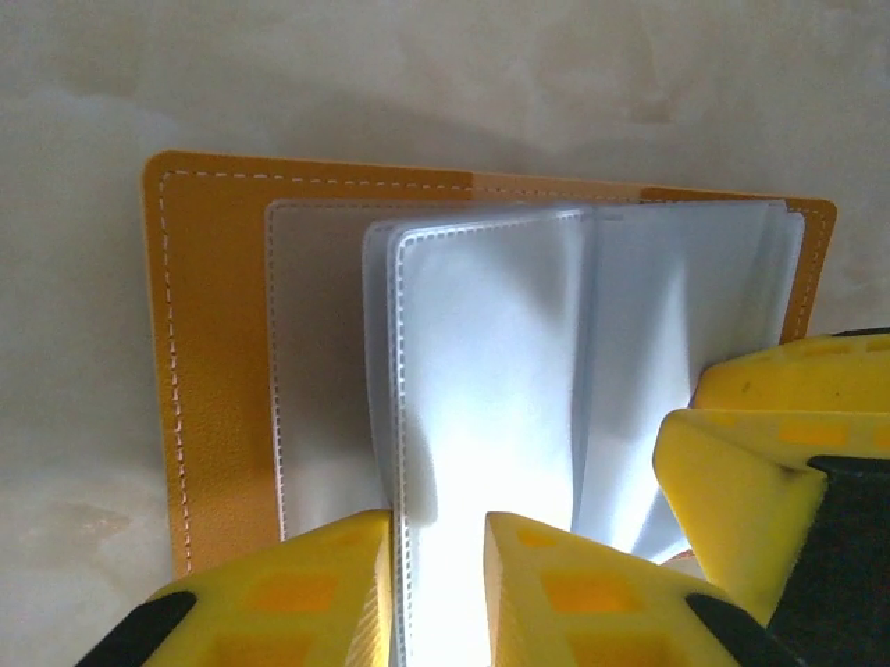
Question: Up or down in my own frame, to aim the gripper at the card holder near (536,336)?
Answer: up

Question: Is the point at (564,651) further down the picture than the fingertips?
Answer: yes

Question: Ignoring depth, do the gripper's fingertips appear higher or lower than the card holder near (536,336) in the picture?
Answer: lower

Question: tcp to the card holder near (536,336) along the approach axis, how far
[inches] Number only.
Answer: 1.1

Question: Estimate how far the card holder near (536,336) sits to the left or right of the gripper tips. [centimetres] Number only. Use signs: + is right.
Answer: +1.9

